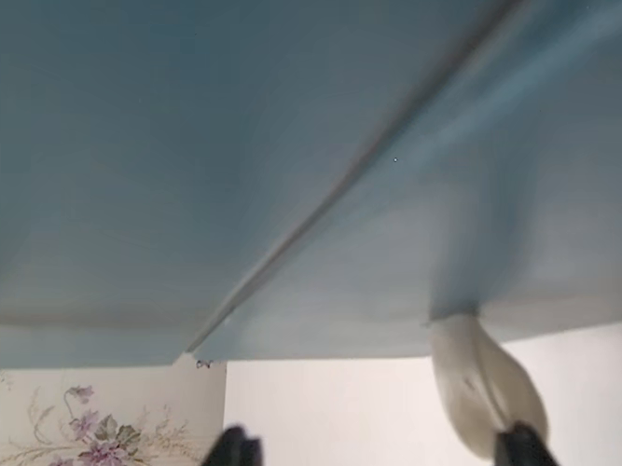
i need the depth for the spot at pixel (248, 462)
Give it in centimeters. 9.9 cm.
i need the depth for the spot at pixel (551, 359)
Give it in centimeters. 14.4 cm.
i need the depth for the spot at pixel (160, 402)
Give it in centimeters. 66.6 cm.
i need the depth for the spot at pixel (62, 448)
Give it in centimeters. 64.3 cm.
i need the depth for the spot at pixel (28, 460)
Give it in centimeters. 63.7 cm.
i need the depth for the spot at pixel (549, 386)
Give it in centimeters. 14.5 cm.
